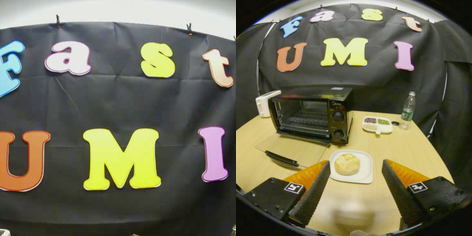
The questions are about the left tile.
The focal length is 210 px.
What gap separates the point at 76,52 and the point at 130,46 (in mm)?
269

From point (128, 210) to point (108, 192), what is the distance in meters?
0.118

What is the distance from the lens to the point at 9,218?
64.6 cm

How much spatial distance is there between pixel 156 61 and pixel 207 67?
10.99 inches

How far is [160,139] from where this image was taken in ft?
2.782

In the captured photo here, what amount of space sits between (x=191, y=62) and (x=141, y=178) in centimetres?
69.8

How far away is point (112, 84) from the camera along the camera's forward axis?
0.890 m

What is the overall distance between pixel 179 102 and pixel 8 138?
2.528ft

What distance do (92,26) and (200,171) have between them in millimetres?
961

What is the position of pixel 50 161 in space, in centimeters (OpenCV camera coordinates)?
(-26.6, 19.2, 74.9)

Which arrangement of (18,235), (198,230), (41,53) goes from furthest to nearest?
1. (41,53)
2. (198,230)
3. (18,235)

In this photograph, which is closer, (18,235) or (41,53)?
(18,235)

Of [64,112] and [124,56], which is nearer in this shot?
[64,112]

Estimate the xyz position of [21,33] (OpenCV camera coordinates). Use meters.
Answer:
(-0.482, -0.540, 0.919)

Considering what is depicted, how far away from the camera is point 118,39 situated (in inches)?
38.45

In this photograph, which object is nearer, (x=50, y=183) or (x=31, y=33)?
(x=50, y=183)

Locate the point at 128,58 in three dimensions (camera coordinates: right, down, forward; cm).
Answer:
(5.8, -32.9, 95.0)

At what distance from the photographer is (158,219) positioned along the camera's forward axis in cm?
73.9

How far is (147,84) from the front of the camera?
91.6cm

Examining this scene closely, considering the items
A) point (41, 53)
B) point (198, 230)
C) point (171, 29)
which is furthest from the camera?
point (171, 29)

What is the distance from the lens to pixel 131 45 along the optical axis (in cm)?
97.5

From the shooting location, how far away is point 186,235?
29.14 inches

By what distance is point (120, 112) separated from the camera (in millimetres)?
860
